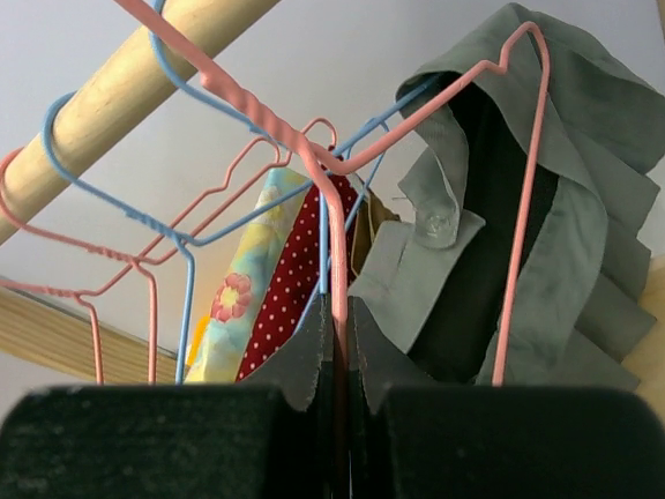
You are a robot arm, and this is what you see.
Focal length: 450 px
What's the depth of the spot at (141,188) in this frame? Answer in centimeters. No need to be exact. 76
Report the point-to-point distance between the spot at (139,252) and the spot at (106,393). Answer in centimeters. No need to be exact. 92
Tell me how much more distant the spot at (650,278) is than the spot at (484,342). Answer in centimeters. No need to be exact. 24
which of the spot at (139,252) and the spot at (178,154) does the camera see from farther away spot at (139,252)
Depth of the spot at (135,205) from the viewer? Answer in centimeters. No need to be exact. 79
